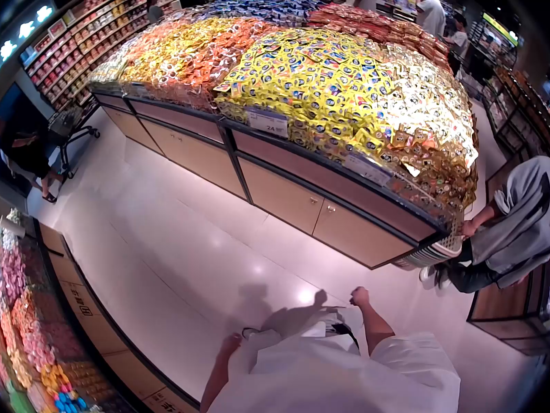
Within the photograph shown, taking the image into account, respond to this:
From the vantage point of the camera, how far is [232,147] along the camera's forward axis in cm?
94.9

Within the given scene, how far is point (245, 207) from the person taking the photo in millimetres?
1524

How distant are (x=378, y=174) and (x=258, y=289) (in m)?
0.974

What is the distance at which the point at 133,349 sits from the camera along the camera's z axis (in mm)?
1025

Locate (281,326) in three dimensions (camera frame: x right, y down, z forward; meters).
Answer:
(0.045, 0.688, 1.080)

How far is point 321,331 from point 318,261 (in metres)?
0.958

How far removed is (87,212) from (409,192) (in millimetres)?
2505

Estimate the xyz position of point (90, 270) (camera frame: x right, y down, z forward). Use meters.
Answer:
(-1.681, 0.583, 1.312)

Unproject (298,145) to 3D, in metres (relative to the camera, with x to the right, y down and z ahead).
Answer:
(0.084, -0.213, 0.719)

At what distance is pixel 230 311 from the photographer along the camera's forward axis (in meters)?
1.238

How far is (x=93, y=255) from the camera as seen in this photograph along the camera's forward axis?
1.357m

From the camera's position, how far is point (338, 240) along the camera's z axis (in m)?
1.231

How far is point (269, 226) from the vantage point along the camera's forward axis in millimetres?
1495

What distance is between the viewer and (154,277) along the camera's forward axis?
1.340m

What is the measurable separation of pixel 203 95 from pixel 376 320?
3.157 feet

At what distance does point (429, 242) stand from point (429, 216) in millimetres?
209

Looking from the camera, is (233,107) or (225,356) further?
(233,107)

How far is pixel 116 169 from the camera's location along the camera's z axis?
1738mm

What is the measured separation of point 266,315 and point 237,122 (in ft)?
3.692
